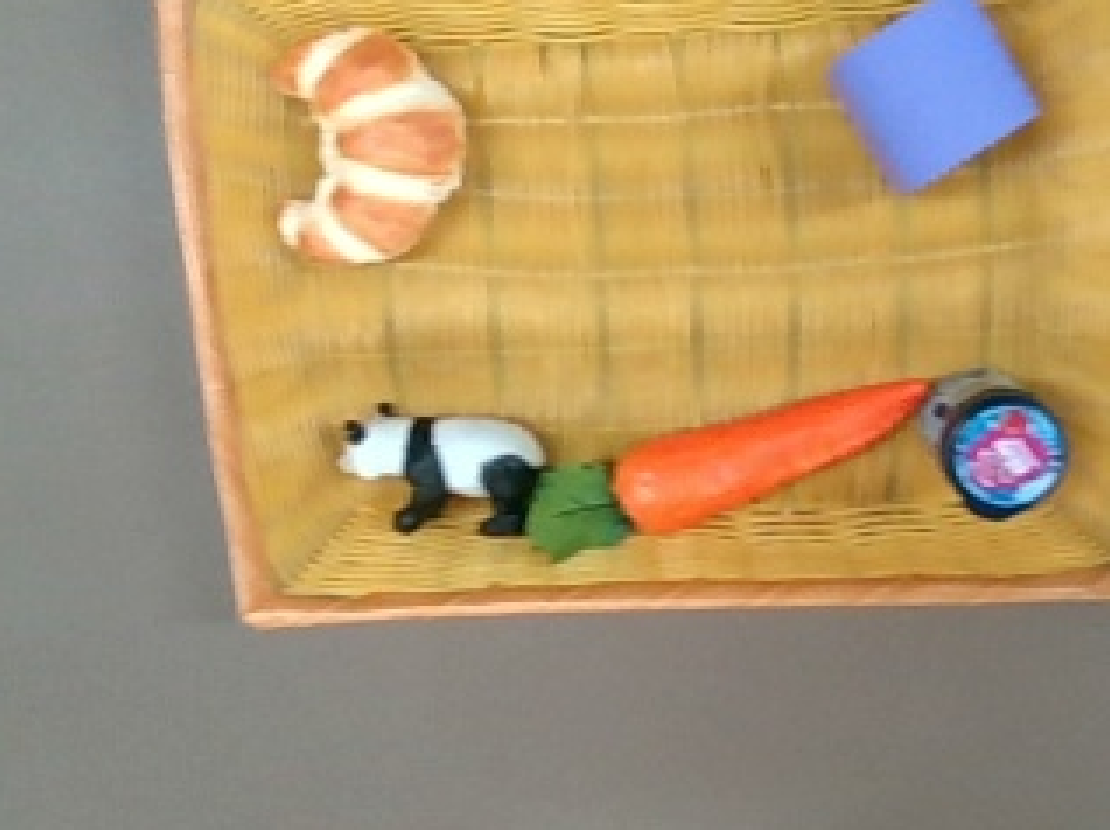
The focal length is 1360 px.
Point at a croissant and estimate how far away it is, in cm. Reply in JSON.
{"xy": [393, 127], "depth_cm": 56.1}
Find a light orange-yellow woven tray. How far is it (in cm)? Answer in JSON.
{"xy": [674, 243], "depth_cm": 61.0}
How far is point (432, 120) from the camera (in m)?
0.565
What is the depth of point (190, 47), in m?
0.559
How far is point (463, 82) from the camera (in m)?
0.604
